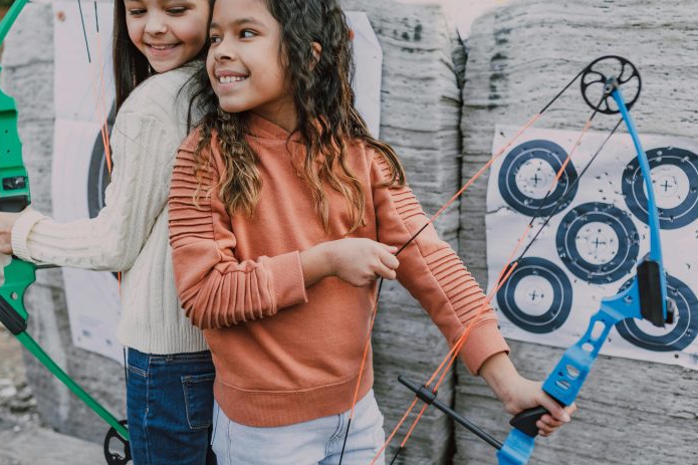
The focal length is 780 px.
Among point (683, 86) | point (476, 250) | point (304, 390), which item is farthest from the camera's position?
point (476, 250)

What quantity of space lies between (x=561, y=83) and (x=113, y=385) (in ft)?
5.05

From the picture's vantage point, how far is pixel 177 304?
1331 mm

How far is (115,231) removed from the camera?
1277mm

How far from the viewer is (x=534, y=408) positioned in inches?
44.9

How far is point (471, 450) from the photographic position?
1940 millimetres

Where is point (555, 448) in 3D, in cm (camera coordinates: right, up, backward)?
(47, -49, -180)

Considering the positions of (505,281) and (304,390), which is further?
(505,281)

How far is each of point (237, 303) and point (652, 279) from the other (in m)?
0.56

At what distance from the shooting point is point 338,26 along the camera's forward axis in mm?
1238

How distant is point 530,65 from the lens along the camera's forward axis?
1645 mm

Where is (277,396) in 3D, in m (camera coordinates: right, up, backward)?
(-0.11, -0.25, -1.20)

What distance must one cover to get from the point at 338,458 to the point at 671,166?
34.0 inches

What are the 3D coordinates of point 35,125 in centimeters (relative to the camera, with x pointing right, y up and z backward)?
(-93, 32, -224)

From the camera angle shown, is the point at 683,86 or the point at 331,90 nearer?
the point at 331,90

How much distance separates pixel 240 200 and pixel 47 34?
131 centimetres

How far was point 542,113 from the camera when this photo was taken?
65.1 inches

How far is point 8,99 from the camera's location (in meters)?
1.61

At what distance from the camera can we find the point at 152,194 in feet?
4.19

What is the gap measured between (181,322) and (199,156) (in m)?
0.32

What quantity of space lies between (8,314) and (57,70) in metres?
0.86

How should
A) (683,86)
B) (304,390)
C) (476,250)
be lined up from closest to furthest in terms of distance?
(304,390), (683,86), (476,250)

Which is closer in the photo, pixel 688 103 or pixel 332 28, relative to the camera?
pixel 332 28
